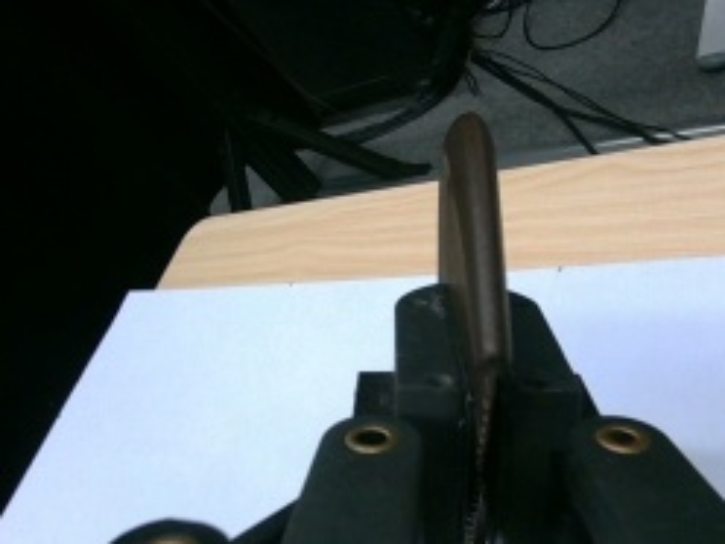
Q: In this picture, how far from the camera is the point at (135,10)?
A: about 128 centimetres
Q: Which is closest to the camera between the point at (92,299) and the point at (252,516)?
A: the point at (252,516)
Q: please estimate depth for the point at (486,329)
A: about 8 centimetres
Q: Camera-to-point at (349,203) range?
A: about 51 centimetres
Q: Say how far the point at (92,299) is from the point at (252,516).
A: about 112 centimetres
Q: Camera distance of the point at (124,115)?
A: about 144 centimetres
